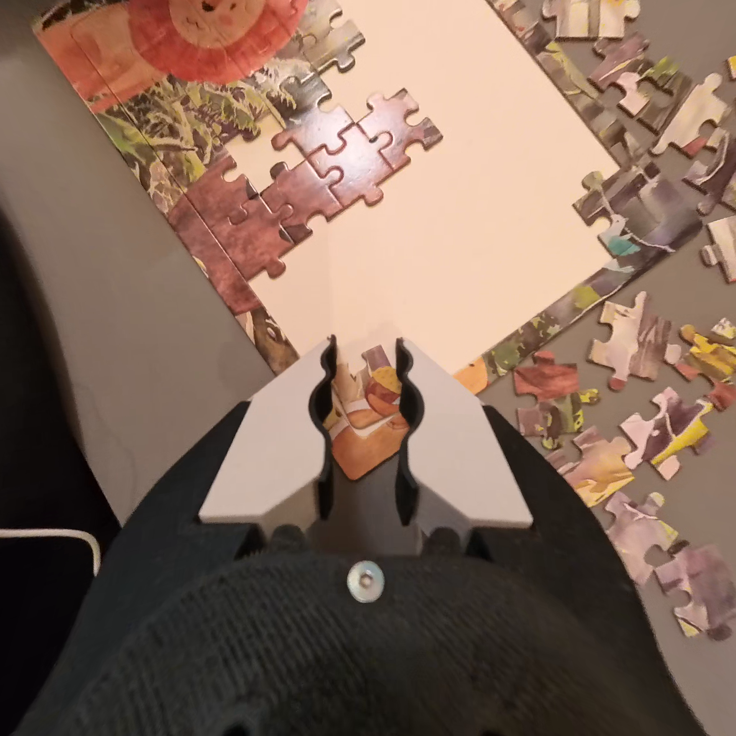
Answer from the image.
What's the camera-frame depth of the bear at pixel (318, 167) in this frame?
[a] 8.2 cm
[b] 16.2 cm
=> b
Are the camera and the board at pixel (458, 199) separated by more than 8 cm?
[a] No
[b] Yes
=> b
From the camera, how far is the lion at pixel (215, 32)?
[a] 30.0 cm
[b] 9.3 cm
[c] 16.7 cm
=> c
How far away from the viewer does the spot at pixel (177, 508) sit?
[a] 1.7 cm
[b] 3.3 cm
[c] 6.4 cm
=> c
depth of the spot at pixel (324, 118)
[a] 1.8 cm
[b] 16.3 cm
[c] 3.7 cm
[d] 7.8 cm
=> b
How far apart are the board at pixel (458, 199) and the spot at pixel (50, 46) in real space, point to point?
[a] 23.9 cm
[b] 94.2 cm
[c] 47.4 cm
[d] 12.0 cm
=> a
